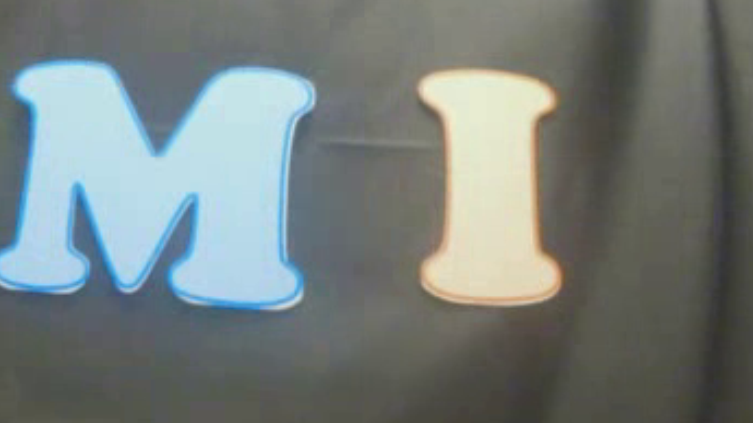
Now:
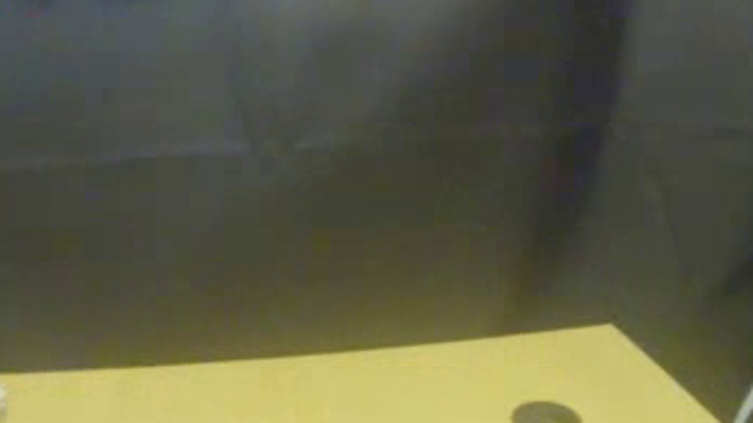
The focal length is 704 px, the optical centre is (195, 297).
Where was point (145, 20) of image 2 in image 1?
[204, 336]
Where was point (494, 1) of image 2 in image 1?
[467, 356]
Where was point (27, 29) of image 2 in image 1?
[109, 322]
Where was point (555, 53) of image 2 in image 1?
[504, 393]
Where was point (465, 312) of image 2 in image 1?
out of view
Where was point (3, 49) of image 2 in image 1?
[85, 333]
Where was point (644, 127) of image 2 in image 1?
out of view
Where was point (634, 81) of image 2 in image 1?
[560, 414]
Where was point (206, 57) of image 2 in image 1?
[245, 373]
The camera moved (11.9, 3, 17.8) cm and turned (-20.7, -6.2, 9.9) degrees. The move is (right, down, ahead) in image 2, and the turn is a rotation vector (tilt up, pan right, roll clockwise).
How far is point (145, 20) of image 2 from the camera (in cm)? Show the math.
In image 1: (204, 336)
Lens distortion: too large to triangulate
Depth ≈ 55.0 cm
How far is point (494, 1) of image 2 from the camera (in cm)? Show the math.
In image 1: (467, 356)
Lens distortion: too large to triangulate
Depth ≈ 50.8 cm
